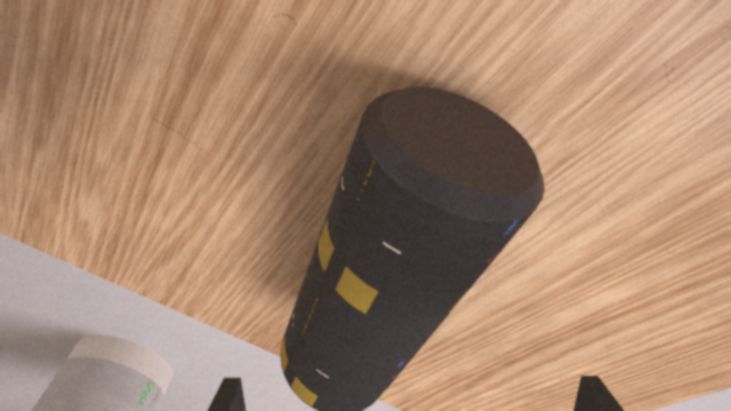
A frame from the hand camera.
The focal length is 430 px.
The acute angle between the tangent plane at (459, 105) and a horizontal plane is 90°.
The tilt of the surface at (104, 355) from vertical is 1°.
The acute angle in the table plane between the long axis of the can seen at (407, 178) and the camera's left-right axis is 73°.
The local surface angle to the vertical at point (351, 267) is 53°.
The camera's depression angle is 47°.
